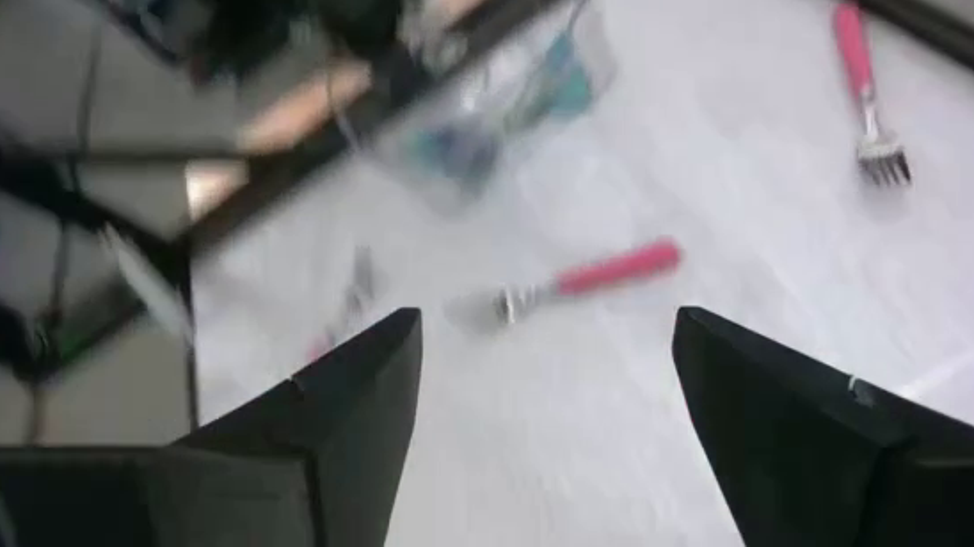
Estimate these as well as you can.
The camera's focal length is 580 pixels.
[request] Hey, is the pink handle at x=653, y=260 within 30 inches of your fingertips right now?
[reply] Yes
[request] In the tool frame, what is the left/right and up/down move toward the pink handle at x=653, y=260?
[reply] Move the gripper 11.3 centimetres right and 11.9 centimetres down.
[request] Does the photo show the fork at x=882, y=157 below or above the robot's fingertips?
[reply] In the photo, the fork at x=882, y=157 is above the robot's fingertips.
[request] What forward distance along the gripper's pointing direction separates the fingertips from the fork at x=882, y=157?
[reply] Looks like 29.7 centimetres.
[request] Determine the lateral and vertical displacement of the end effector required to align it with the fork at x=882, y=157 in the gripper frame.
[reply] The in-plane displacement from the gripper axis to the fork at x=882, y=157 amounts to 26.4 centimetres right and 3.6 centimetres down.
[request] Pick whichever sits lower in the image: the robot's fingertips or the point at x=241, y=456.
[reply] The point at x=241, y=456 is lower in the image.
